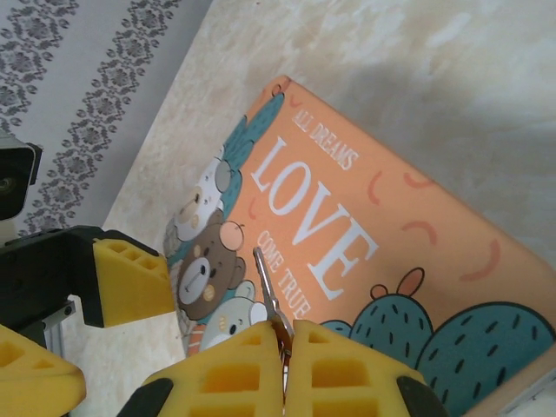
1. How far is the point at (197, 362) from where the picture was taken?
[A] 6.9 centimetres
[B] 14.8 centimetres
[A] 6.9 centimetres
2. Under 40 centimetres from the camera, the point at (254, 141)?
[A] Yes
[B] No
[A] Yes
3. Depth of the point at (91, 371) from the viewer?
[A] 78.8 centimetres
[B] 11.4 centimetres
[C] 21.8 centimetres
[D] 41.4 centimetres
[D] 41.4 centimetres
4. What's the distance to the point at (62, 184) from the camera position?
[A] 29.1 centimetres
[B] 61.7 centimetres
[B] 61.7 centimetres
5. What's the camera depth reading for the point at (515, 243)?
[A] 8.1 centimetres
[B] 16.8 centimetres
[A] 8.1 centimetres
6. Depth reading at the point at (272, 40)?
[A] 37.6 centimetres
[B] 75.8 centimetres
[A] 37.6 centimetres
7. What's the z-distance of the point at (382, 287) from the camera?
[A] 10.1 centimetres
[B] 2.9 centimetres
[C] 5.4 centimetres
[A] 10.1 centimetres
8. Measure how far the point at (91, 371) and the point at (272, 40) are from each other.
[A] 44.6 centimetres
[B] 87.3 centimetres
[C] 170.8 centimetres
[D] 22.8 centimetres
[A] 44.6 centimetres
